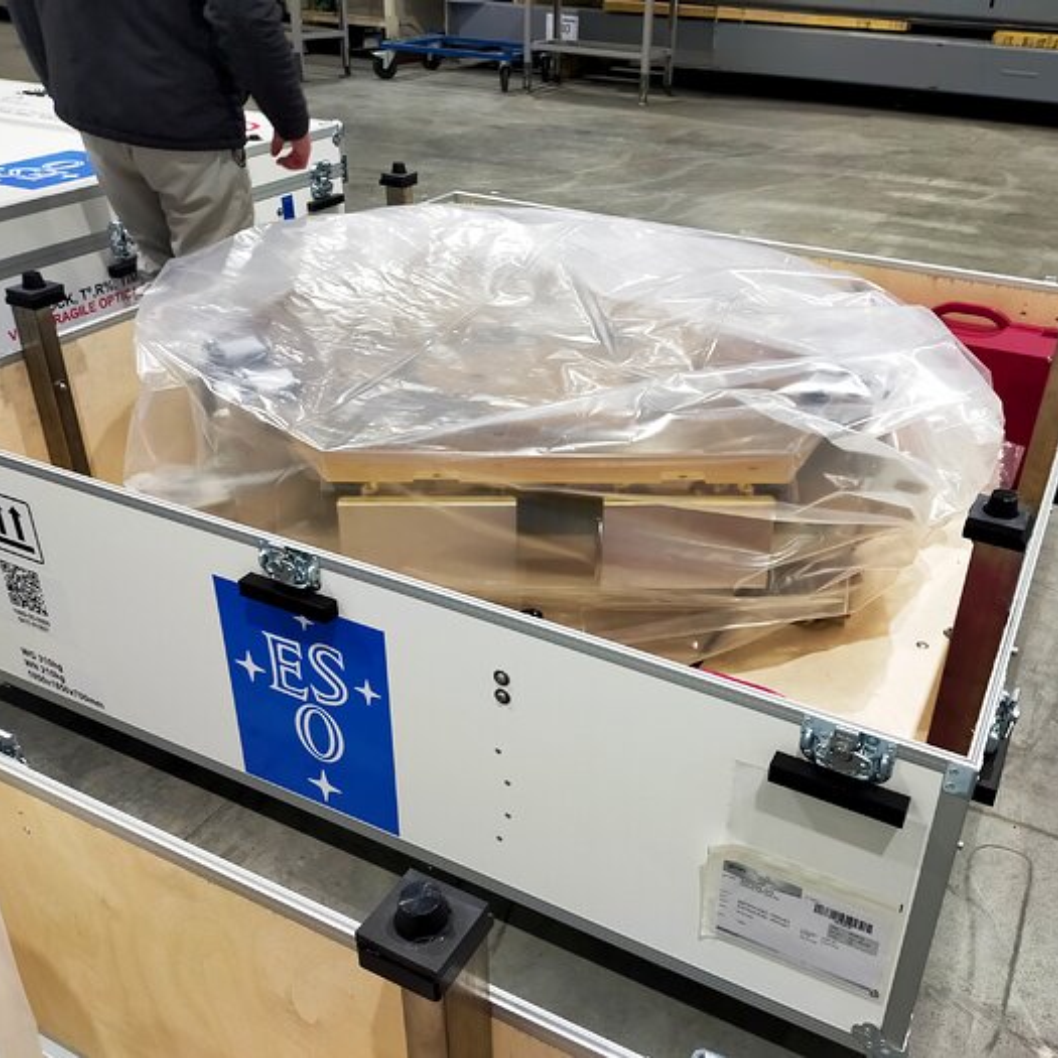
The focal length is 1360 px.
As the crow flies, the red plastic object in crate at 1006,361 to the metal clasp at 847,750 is 168 centimeters.
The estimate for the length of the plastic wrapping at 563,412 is 147 centimeters.
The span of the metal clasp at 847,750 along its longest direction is 13 centimeters.
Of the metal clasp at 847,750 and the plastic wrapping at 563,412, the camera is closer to the metal clasp.
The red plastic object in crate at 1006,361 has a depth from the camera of 320 centimeters.
